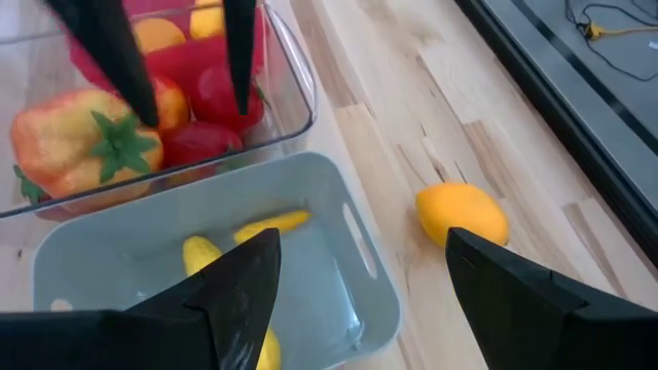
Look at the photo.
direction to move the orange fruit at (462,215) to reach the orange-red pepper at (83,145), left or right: left
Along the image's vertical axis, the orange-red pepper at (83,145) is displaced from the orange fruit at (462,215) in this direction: up.
